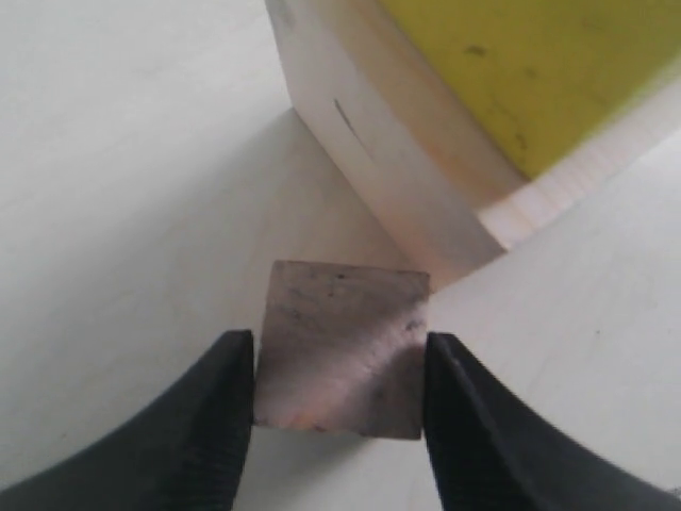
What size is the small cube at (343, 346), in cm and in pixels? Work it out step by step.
Physical size ≈ 3.8 cm
Endpoints: (336, 431), (351, 266)
Size in pixels = √((351 − 336)² + (431 − 266)²) = 166 px
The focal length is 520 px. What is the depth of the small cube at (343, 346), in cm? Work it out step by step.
Distance from the camera = focal length × physical size / size in pixels = 520 × 3.8 / 166 = 11.9 cm
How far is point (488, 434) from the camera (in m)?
0.08
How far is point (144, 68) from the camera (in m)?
0.18
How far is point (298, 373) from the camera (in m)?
0.12
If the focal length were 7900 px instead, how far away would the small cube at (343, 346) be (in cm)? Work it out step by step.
Distance from the camera = focal length × physical size / size in pixels = 7900 × 3.8 / 166 = 180.8 cm
